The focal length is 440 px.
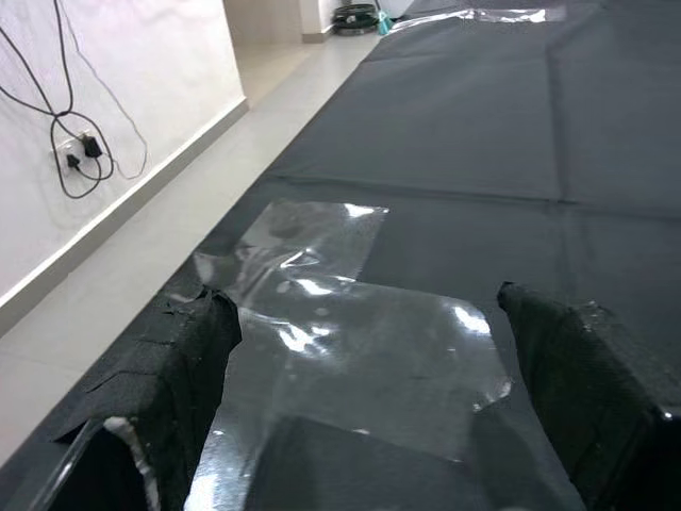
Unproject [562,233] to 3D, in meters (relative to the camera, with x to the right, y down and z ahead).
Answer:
(0.082, -0.008, 0.164)

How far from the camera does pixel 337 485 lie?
105 millimetres

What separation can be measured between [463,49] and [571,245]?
0.823 feet

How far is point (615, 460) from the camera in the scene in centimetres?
6.5

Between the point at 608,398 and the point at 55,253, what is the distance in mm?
1490

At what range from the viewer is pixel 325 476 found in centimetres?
10.7

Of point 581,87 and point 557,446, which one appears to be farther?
point 581,87

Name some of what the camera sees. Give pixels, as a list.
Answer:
- clear plastic bag [350, 318]

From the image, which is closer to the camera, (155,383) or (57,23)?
(155,383)

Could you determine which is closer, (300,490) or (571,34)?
(300,490)

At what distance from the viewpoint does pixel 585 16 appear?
38.5 cm

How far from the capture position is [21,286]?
1178 mm

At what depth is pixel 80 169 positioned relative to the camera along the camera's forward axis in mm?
1302

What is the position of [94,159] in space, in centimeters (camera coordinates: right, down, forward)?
(-77.7, -29.5, 133.7)

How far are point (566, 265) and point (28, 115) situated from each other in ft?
4.523

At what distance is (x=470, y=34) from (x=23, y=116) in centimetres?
120.3

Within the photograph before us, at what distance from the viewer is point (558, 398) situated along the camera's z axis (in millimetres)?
80

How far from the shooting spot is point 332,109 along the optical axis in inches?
11.05
